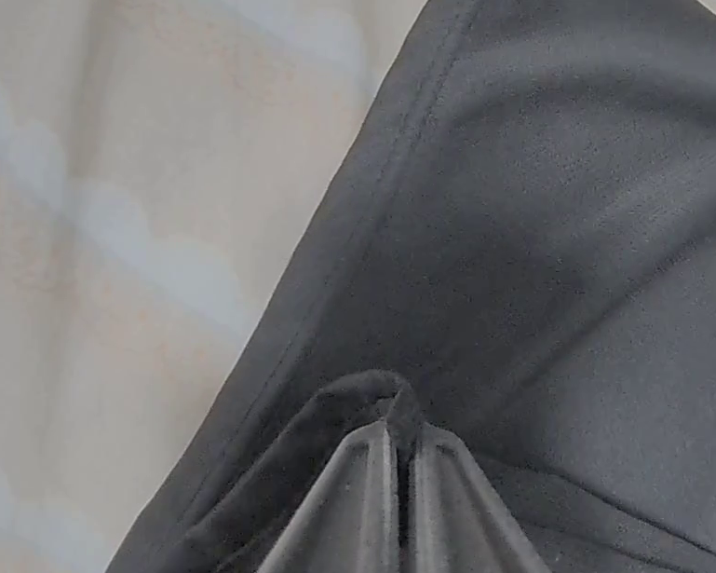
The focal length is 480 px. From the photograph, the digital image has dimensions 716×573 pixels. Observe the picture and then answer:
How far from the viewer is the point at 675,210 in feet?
0.458

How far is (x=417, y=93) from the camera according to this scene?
132 millimetres

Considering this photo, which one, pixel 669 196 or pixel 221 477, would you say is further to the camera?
pixel 669 196

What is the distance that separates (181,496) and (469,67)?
140 millimetres

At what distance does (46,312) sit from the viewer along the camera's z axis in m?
0.118

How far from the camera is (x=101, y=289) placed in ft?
0.397

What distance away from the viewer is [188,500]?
11.2 cm

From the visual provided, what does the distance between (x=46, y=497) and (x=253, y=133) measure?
0.370 ft

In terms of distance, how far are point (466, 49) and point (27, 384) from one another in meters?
0.155

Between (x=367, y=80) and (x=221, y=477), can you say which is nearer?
(x=221, y=477)

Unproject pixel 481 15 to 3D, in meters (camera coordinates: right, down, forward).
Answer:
(0.038, -0.085, 0.134)

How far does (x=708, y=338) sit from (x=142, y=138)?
0.186m

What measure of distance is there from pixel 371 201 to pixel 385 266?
18 millimetres

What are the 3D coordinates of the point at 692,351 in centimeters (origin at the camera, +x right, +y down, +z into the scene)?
(10.7, 2.5, 13.8)

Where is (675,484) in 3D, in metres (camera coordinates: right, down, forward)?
(0.098, 0.067, 0.134)

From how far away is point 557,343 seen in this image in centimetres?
13.1

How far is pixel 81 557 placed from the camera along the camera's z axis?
11.5 cm

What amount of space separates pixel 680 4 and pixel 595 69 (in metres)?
0.056

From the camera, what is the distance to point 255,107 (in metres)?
0.130

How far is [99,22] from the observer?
4.88 inches
